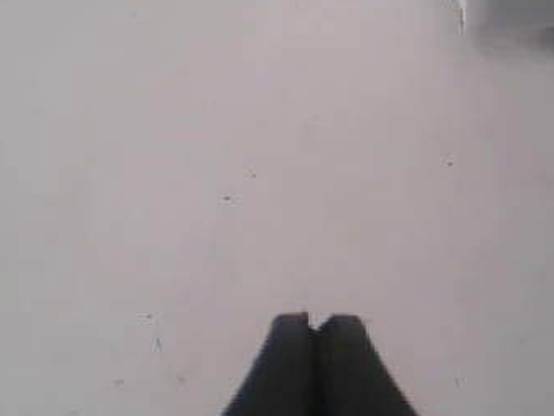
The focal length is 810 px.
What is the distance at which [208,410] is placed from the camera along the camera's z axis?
0.873 feet

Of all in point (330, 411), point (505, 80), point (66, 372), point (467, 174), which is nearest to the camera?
point (330, 411)

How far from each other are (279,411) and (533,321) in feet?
0.67

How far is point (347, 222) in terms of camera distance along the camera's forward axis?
12.40 inches

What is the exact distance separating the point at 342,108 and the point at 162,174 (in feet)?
0.28

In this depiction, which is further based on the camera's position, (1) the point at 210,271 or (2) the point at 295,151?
(2) the point at 295,151

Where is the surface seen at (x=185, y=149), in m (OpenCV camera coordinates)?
(-0.040, -0.026, 0.358)

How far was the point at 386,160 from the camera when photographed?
1.104 feet

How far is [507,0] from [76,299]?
212 mm

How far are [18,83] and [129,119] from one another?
72 mm

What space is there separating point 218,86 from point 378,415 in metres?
0.31

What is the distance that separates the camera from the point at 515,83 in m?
0.36

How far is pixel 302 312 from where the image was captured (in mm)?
284

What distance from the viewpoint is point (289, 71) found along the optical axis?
38.9 cm

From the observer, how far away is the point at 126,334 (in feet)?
0.96

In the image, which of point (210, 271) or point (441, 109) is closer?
point (210, 271)

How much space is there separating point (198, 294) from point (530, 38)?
20.4 cm

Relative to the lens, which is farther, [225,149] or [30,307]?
[225,149]

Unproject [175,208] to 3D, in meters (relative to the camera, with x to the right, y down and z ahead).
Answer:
(-0.041, 0.000, 0.333)

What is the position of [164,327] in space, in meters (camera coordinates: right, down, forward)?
(-0.040, 0.042, 0.291)

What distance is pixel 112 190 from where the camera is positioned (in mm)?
345

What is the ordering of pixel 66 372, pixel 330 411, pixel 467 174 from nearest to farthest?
pixel 330 411 → pixel 66 372 → pixel 467 174

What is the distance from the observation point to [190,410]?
0.27 meters
